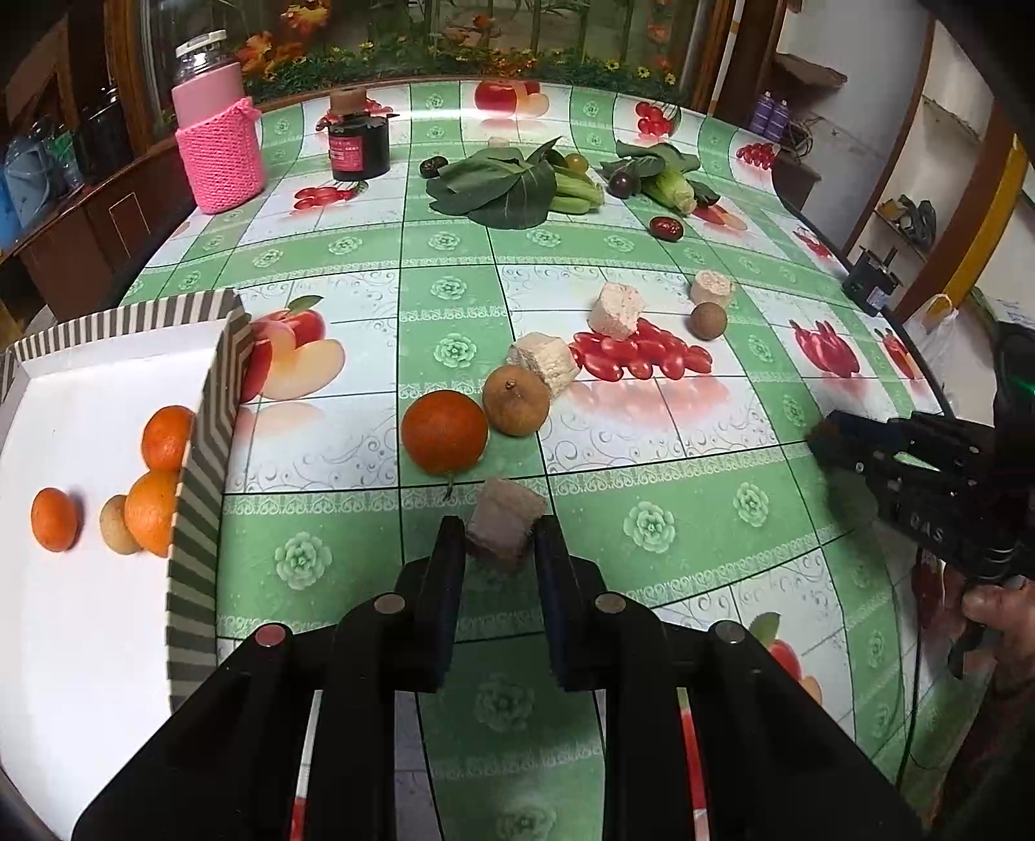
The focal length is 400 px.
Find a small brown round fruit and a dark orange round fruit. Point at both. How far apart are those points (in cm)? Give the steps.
Small brown round fruit: pixel (709, 316), depth ≈ 19.9 cm
Dark orange round fruit: pixel (444, 430), depth ≈ 13.6 cm
Gap in the image plane ≈ 15.3 cm
Depth gap = 19.9 - 13.6 = 6.3 cm
Total distance = √(gap in the image plane² + depth gap²) = √(15.3² + 6.3²) = 16.5 cm
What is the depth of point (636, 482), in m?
0.159
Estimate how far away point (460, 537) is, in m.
0.110
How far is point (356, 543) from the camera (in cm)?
13.5
